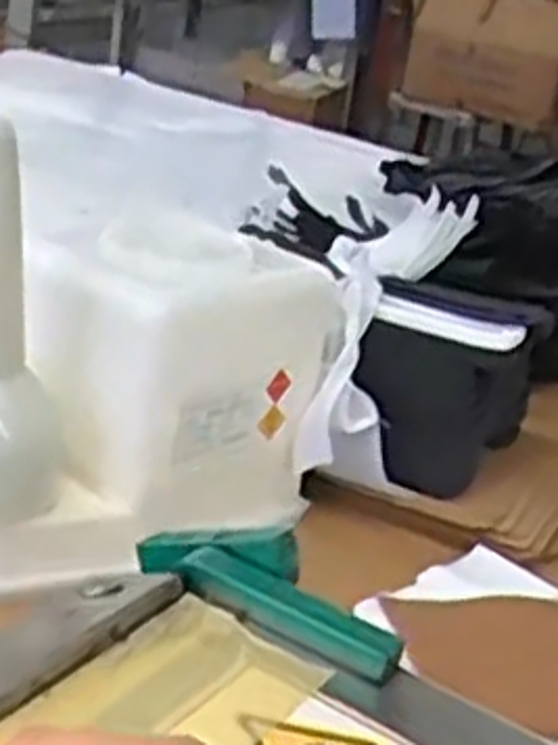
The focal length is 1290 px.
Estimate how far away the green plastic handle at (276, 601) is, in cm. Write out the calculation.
Edges: (142, 541), (399, 667)
True size ≈ 10.0 cm
Size in pixels = √((399 − 142)² + (667 − 541)²) = 286 px
Distance = focal length × true size / size in pixels = 1290 × 10.0 / 286 = 45.1 cm
